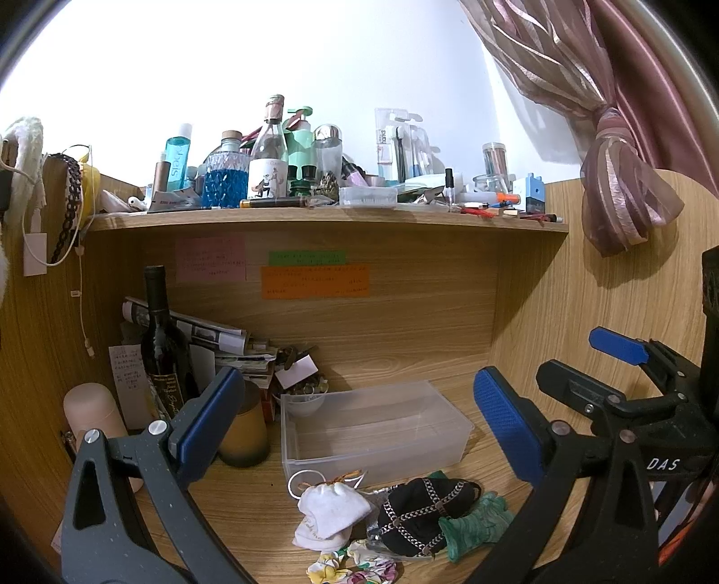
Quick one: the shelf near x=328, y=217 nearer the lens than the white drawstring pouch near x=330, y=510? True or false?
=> False
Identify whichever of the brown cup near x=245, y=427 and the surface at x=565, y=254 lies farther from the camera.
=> The surface at x=565, y=254 is the more distant one.
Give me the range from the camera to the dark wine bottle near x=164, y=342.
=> I'd say 10.7 inches.
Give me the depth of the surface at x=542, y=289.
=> Somewhere near 17.8 inches.
